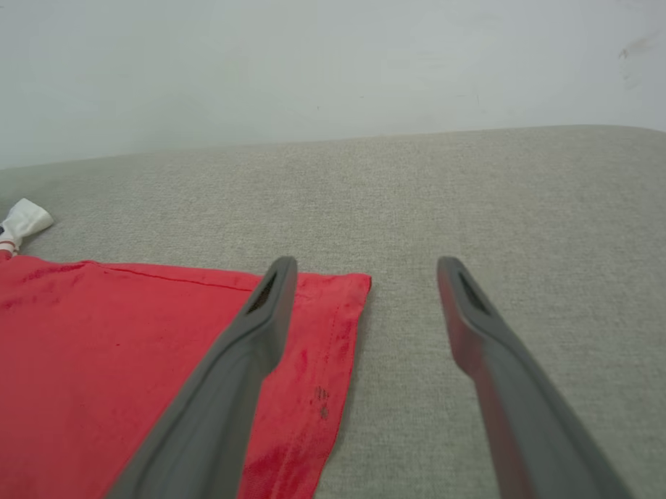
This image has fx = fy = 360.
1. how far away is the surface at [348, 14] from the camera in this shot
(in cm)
It's 44.8 centimeters away.
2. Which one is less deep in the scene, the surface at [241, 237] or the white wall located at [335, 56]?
The surface at [241, 237] is in front.
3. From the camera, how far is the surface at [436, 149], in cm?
It's about 33.2 centimeters away.
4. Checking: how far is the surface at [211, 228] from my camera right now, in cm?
About 27.9 centimeters.
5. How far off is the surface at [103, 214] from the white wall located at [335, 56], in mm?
Close to 353 millimeters.
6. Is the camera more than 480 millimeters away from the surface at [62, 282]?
no
